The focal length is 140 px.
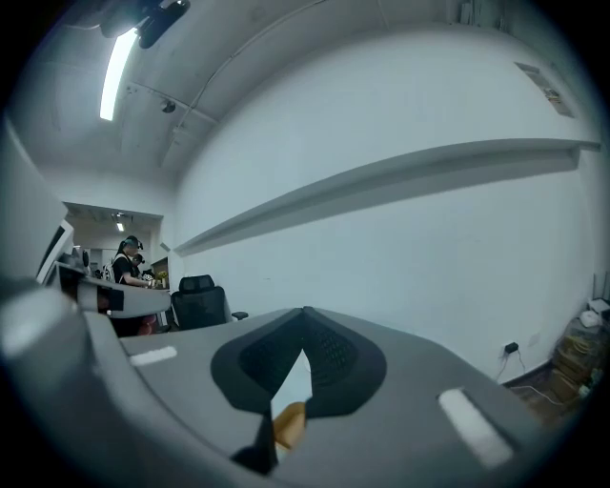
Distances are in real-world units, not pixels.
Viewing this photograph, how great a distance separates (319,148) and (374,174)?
13.62 inches

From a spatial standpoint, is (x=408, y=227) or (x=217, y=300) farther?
(x=217, y=300)

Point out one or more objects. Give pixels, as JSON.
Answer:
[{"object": "container", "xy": [289, 424]}]

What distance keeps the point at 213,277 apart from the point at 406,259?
6.240 ft

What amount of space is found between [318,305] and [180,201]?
2760mm

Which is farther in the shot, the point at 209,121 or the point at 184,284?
the point at 209,121

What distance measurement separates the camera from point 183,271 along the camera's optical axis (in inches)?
86.73

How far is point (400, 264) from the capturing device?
0.661 metres

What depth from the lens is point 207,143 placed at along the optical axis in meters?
1.609

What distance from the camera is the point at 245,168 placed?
3.509 feet

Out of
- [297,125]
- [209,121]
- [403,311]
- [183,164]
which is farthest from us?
[183,164]

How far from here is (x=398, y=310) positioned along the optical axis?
636 mm

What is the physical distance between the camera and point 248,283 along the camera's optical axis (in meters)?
1.200

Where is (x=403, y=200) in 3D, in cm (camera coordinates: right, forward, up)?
(52.9, 67.7, 22.1)

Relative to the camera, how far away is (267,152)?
0.952 metres

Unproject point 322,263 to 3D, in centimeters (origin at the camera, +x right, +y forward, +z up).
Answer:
(10.4, 87.9, -13.7)

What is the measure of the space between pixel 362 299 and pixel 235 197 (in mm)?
1190

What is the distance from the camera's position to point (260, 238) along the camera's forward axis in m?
1.159
